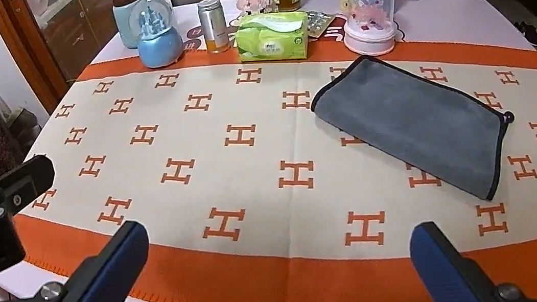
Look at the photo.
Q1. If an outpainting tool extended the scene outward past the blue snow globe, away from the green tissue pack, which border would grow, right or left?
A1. left

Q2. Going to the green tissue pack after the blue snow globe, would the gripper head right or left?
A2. right

